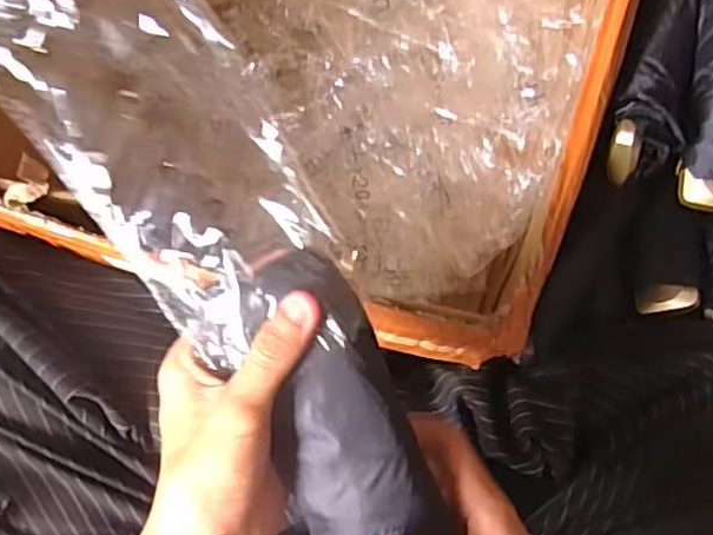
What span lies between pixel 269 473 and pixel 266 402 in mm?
35

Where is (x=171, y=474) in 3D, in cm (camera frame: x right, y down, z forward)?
(-7.8, 8.9, 29.2)

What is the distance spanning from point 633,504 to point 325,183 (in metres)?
0.350

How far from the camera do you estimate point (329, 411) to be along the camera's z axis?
11.72 inches

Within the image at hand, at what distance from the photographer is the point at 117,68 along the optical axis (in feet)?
1.022

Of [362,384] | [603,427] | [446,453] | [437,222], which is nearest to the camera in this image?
[362,384]

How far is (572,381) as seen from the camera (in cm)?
51.4

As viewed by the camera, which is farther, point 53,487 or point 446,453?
point 53,487

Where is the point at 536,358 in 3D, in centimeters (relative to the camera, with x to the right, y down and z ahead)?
(13.9, 7.2, 52.5)

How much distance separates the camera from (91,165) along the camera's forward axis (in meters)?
0.309

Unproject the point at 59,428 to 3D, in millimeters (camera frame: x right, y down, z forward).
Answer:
(-189, 106, 452)

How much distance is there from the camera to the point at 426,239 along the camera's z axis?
1.947 ft

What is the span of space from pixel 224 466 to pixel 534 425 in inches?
11.11

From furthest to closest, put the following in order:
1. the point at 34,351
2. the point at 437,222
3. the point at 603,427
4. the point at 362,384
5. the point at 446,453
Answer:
the point at 437,222, the point at 603,427, the point at 34,351, the point at 446,453, the point at 362,384

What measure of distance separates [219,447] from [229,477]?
13mm

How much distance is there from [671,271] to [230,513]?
1.479 ft

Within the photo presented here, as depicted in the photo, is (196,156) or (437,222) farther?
(437,222)

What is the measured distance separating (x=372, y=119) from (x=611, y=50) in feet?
0.691

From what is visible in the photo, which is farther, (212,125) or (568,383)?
(568,383)

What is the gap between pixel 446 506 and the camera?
0.322 m

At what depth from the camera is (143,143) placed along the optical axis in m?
0.316

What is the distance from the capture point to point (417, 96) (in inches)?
24.48

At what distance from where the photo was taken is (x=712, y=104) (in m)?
0.504
